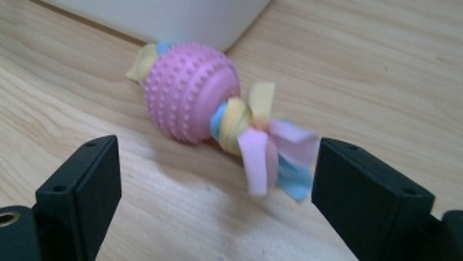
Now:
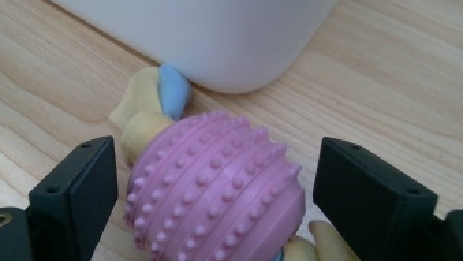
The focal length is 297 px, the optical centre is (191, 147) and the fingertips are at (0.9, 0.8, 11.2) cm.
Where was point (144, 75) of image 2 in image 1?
[147, 49]
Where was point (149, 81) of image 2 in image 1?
[151, 48]
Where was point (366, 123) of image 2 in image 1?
[288, 73]
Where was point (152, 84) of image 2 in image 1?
[152, 49]
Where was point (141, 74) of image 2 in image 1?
[145, 48]
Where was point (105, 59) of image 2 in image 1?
[120, 48]
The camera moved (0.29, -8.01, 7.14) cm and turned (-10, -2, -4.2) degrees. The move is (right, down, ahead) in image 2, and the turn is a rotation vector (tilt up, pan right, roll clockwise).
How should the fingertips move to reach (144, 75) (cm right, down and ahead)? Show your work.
Same point in image 1: (147, 49)
Lens distortion: small
With the camera's turn undone = (147, 49) rotated by (10, 2, 4.2) degrees = (164, -15)
Disparity in y = -15 - 75 = -90 px
Pixels from centre = -15 - 147 = -162 px
Depth = (focal length × move down - pixels from centre × move ahead) / disparity = (297 × (-8.01) - (-162) × 7.14) / (-90) = (-2378.97 - (-1156.68)) / (-90) = -1222.29 / (-90) = 13.6 cm
Right of the camera = (x - centre x) × depth / focal length = (144 - 191) × 13.6 / 297 = -2.2 cm
Down from the camera = (y - centre y) × depth / focal length = (75 - 147) × 13.6 / 297 = -3.3 cm
Offset = (right, down, depth) - fingertips = (-2.2, -3.3, 13.6) - (0.9, 0.8, 11.2) = (-3.1, -4.1, 2.4) cm
Would closing now pinch that exact spot? no
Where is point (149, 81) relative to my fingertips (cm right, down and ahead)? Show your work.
Same point in image 1: (151, 48)
Lens distortion: small
With the camera's turn undone = (151, 48) rotated by (10, 2, 4.2) degrees = (169, -16)
Disparity in y = -16 - 81 = -97 px
Pixels from centre = -16 - 147 = -163 px
Depth = (focal length × move down - pixels from centre × move ahead) / disparity = (297 × (-8.01) - (-163) × 7.14) / (-97) = (-2378.97 - (-1163.82)) / (-97) = -1215.15 / (-97) = 12.5 cm
Right of the camera = (x - centre x) × depth / focal length = (149 - 191) × 12.5 / 297 = -1.8 cm
Down from the camera = (y - centre y) × depth / focal length = (81 - 147) × 12.5 / 297 = -2.8 cm
Offset = (right, down, depth) - fingertips = (-1.8, -2.8, 12.5) - (0.9, 0.8, 11.2) = (-2.7, -3.6, 1.3) cm
Would closing now pinch that exact spot? no
